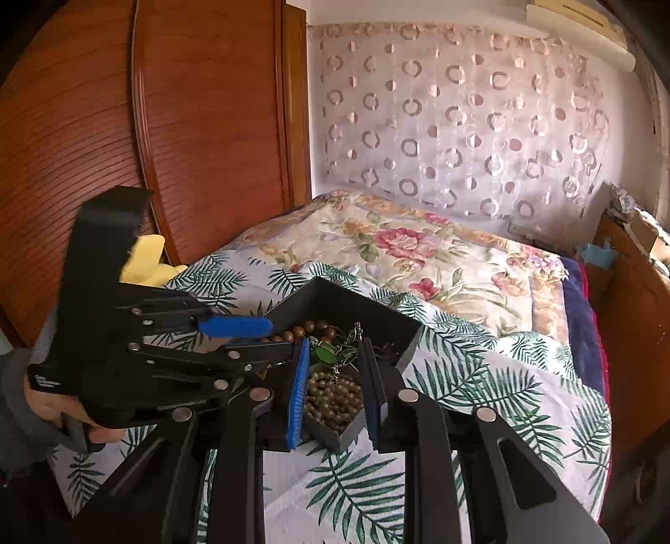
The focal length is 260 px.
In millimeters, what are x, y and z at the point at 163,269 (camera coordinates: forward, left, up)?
(589, 463, 34)

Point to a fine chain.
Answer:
(356, 331)

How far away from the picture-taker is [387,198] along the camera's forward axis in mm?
1997

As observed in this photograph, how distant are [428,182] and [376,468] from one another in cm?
194.3

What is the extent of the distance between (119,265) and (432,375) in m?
0.264

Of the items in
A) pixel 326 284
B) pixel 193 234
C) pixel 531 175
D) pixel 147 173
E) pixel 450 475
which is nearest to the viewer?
pixel 450 475

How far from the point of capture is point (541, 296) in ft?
2.371

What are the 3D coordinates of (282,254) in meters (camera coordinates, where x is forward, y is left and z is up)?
(0.888, 0.180, 0.097)

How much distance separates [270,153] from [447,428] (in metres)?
1.279

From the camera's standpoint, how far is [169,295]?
0.561 ft

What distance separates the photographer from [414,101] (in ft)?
4.753

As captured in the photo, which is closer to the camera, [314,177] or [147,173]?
[147,173]

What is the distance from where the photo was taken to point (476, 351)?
0.831 ft

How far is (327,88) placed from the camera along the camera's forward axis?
1.682 meters

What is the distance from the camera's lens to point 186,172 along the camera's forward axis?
2.539 feet

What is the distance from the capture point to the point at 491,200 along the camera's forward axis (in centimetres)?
154.8

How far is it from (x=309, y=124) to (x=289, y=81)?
3.389ft

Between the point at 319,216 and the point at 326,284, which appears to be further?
the point at 319,216

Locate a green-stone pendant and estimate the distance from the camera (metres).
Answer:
(325,354), 0.236 metres
